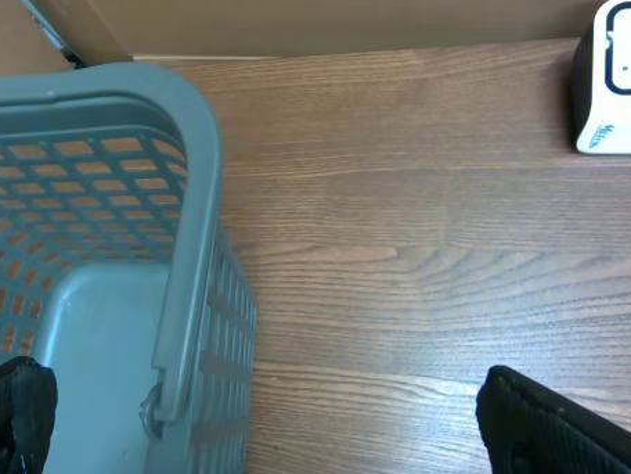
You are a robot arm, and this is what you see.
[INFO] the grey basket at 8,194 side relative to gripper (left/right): left
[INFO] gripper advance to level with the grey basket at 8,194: 26.1 cm
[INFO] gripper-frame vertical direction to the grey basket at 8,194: down
